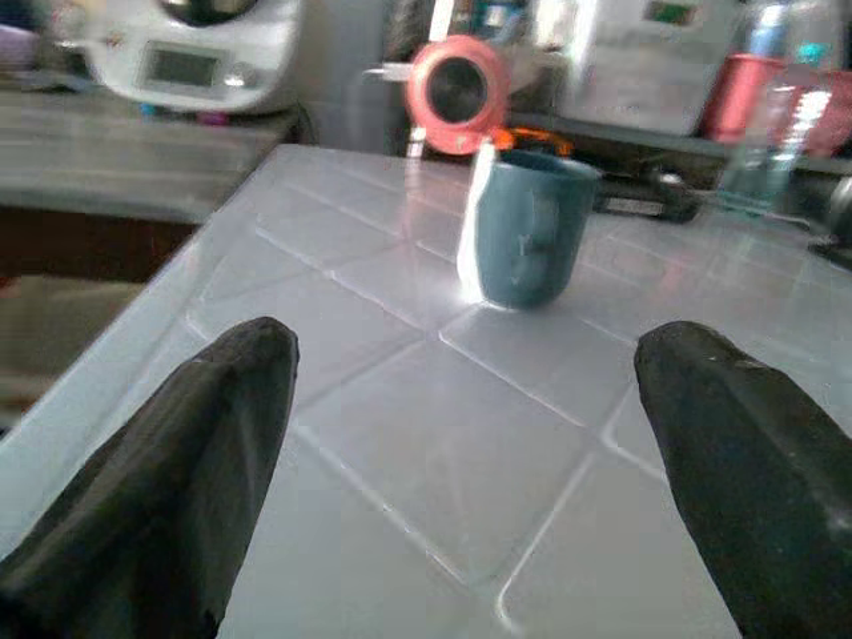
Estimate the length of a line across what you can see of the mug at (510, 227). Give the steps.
Real span ≈ 7.2 cm
Edge pixels: (465, 218), (580, 243)
Apparent span = sqrt((580 - 465)^2 + (243 - 218)^2) = 118 px
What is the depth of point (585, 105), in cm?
75.7
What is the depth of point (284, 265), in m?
0.36
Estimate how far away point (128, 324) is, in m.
0.27
